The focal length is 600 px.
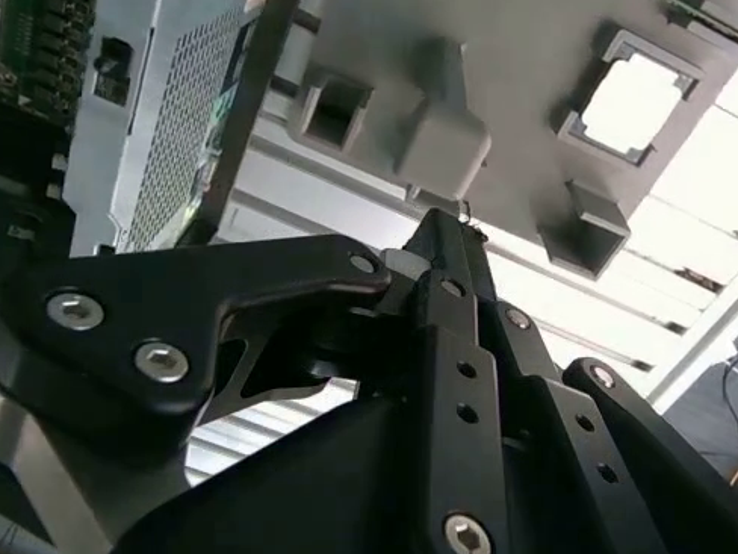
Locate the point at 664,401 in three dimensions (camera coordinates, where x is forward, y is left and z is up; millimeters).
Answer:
(448, -229, -97)

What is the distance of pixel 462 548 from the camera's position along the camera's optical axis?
0.061 m

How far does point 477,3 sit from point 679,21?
4.07 inches

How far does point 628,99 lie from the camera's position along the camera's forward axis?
313 millimetres

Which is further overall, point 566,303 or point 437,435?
point 566,303

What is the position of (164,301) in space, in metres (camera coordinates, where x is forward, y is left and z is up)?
(0.082, 0.027, -0.003)

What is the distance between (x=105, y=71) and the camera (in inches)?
7.26

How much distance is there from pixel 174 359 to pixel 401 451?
0.102 feet

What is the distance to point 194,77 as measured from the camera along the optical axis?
0.243 m

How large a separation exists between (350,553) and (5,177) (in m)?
0.396

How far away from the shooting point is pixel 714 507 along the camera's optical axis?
8.9cm

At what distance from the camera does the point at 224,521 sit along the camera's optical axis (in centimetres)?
6.1

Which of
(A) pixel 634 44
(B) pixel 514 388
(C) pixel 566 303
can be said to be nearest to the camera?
(B) pixel 514 388

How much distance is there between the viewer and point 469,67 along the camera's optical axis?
12.91 inches

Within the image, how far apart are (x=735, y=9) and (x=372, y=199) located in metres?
0.226

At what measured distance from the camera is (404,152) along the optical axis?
0.703ft

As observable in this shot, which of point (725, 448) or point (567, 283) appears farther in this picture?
point (725, 448)

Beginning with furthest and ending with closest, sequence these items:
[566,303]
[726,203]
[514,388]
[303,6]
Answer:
[566,303] > [726,203] > [303,6] > [514,388]

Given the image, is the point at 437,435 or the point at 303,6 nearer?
the point at 437,435

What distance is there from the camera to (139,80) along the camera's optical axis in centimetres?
18.6

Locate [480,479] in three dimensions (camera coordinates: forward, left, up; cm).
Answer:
(7.1, -1.3, -2.4)

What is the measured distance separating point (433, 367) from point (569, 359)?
1.237 feet

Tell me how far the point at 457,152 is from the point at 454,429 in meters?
0.150
